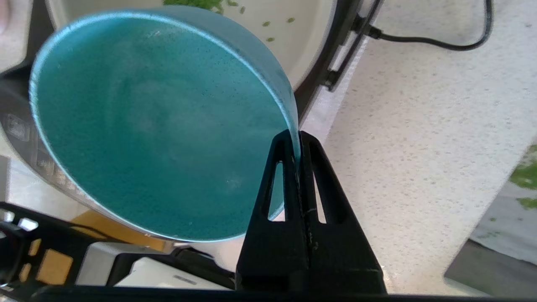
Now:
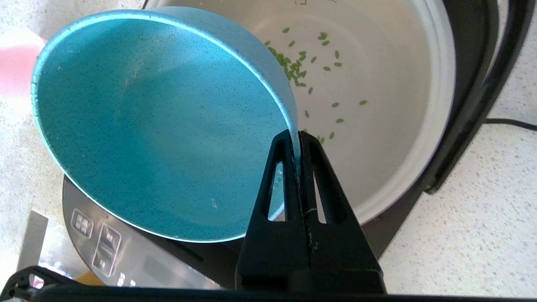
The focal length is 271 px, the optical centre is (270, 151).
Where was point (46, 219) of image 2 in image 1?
[6, 158]
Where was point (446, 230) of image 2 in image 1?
[374, 145]
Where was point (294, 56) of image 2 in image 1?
out of view
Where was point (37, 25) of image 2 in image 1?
out of view
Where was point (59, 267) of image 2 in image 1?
[26, 202]
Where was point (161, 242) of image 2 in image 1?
hidden
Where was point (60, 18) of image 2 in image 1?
out of view
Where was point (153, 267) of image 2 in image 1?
hidden
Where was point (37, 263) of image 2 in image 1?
[3, 200]
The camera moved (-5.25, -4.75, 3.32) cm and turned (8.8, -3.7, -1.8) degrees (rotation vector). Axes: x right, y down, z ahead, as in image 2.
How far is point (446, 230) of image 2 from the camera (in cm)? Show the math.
Same point in image 1: (374, 145)
Lens distortion: small
Without the rotation = (374, 145) rotated by (-8.8, 3.7, 1.8) degrees = (395, 191)
Disparity in x = 395 - 446 = -51 px
Pixels from centre = 395 - 270 = 125 px
Depth = (focal length × move right - pixels from centre × move ahead) / disparity = (271 × (-5.25) - 125 × 3.32) / (-51) = (-1422.75 - 415) / (-51) = -1837.75 / (-51) = 36.0 cm
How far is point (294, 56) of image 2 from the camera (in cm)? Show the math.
Same point in image 1: out of view, so can't triangulate
Estimated depth ≈ 30.6 cm
